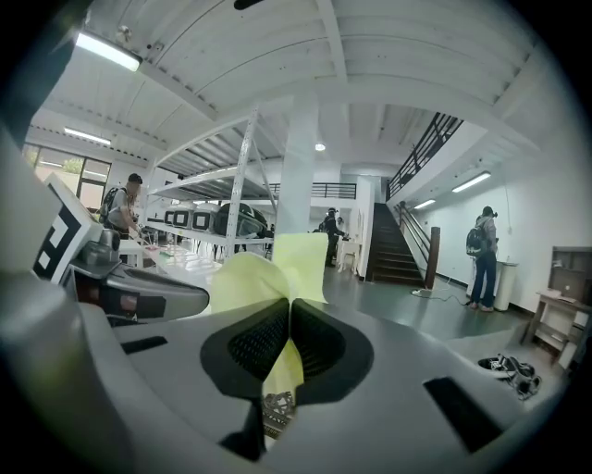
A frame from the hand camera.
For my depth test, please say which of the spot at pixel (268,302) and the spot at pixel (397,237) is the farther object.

spot at pixel (397,237)

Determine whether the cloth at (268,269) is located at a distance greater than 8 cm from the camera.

yep

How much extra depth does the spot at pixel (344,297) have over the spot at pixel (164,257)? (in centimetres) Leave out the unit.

77.8

